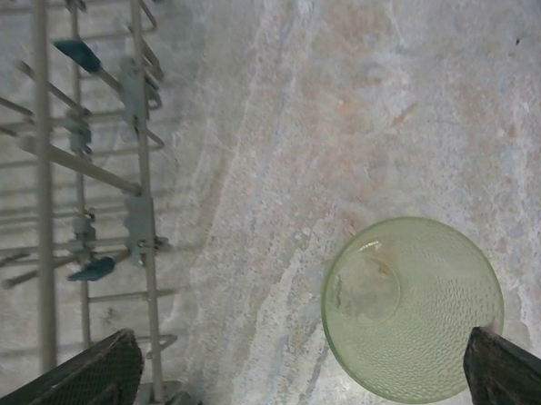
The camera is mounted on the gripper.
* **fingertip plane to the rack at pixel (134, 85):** 13.9 cm.
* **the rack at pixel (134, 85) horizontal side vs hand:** Left.
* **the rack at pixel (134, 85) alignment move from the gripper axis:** Left: 9.3 cm / up: 5.3 cm.
